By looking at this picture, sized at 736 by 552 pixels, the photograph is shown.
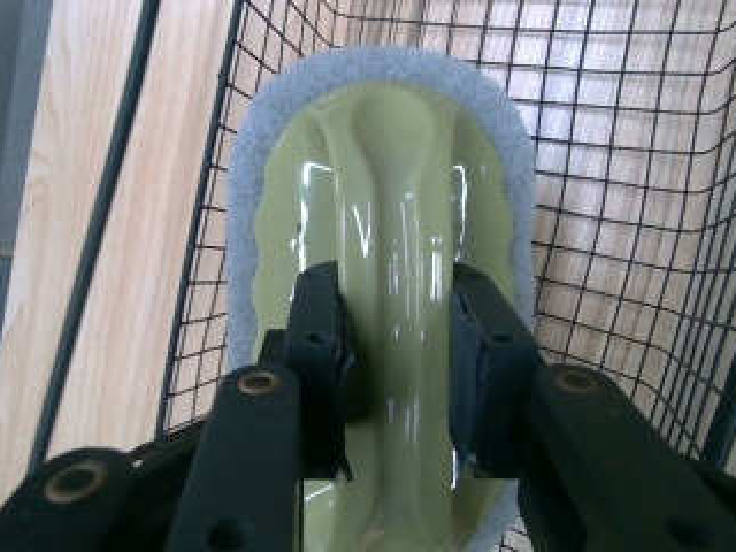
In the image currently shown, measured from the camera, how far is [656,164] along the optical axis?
0.178 meters

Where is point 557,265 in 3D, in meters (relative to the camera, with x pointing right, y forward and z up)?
(0.071, 0.192, 0.004)

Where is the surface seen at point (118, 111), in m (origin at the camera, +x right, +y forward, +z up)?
(-0.142, 0.274, 0.093)

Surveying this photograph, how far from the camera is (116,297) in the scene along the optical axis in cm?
28.0

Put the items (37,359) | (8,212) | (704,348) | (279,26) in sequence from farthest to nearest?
(8,212), (37,359), (279,26), (704,348)

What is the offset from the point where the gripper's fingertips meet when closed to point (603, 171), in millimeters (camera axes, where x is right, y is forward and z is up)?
(82, 71, 45)

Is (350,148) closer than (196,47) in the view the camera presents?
Yes

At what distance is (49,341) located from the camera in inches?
11.84

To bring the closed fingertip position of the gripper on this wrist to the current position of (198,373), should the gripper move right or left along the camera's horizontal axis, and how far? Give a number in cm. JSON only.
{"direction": "left", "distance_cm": 8.9}

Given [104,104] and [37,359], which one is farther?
[37,359]

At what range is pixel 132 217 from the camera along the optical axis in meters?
0.274

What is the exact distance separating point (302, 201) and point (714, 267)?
0.148 metres

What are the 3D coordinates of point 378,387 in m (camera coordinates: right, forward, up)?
(0.002, 0.089, -0.020)

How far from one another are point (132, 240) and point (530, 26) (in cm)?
22.4

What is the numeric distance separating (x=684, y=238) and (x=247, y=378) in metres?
0.166

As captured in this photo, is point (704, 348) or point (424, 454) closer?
point (424, 454)

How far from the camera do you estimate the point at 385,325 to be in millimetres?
89

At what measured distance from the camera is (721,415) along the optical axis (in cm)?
9.0

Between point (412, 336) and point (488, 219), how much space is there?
0.121 ft

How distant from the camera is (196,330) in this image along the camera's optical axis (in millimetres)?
258

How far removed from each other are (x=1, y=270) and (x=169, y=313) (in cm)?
113.9

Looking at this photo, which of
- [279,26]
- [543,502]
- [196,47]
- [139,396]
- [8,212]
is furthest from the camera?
[8,212]

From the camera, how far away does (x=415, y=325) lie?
8.9 centimetres

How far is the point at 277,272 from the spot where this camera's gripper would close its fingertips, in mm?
25

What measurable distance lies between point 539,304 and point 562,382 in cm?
12.7

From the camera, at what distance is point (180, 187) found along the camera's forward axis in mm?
261

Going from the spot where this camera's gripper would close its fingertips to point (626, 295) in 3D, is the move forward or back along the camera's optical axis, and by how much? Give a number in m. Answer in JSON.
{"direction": "forward", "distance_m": 0.069}
